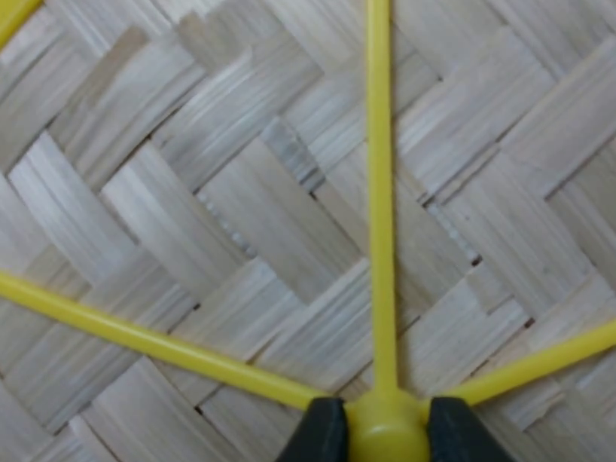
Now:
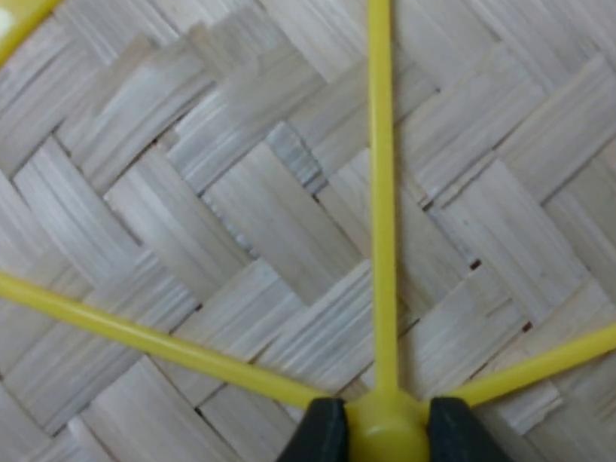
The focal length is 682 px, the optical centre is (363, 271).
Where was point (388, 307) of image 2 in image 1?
moved
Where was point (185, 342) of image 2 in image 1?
moved
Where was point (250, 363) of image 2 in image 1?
moved
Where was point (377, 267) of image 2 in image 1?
moved
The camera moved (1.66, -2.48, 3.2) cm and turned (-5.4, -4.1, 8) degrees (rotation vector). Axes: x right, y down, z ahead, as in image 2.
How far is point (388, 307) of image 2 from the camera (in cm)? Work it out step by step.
Match in image 1: it moved, so can't triangulate
Depth ≈ 11.7 cm
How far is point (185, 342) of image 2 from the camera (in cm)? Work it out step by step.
Match in image 1: it moved, so can't triangulate
Depth ≈ 12.2 cm
